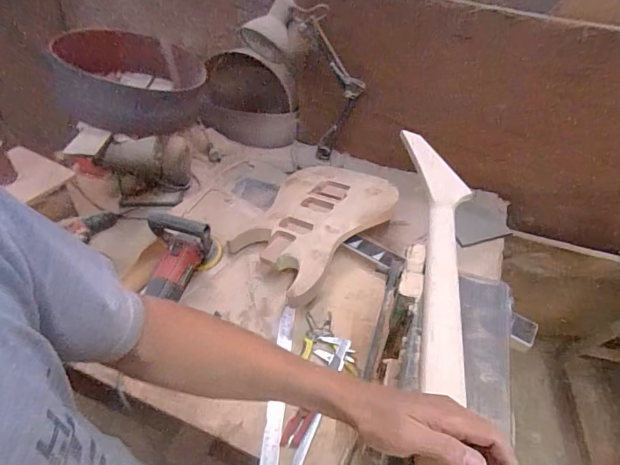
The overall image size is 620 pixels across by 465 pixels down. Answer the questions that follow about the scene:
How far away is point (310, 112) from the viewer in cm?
122.8

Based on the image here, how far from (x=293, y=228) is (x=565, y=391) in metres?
1.210

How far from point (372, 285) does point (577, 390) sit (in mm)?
1086

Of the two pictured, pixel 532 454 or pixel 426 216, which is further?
pixel 532 454

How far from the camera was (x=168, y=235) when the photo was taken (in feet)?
2.771

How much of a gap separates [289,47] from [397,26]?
0.304m

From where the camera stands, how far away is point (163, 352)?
0.391 meters

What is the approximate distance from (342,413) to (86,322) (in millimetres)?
237

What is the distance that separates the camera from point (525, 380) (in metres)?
1.524

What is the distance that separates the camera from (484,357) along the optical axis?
1.656 ft

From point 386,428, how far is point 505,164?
98.3 centimetres

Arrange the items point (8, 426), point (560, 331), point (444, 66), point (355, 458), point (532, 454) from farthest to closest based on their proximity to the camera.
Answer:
point (560, 331)
point (532, 454)
point (444, 66)
point (355, 458)
point (8, 426)

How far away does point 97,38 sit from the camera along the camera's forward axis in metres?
0.979

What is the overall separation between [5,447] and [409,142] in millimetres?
691

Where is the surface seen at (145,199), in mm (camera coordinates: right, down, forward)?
(-418, -84, 1048)

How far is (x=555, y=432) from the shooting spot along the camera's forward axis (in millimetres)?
1362

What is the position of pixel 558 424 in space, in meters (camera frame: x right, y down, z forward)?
(0.828, 0.640, 1.381)

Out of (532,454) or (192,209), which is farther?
(532,454)

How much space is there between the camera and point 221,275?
920 millimetres

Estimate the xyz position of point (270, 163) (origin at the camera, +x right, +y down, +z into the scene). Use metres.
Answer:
(-0.114, -0.201, 1.200)

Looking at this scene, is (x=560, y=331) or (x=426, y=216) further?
(x=560, y=331)

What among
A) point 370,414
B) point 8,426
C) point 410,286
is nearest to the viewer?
point 8,426

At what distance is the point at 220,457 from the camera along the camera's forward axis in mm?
656
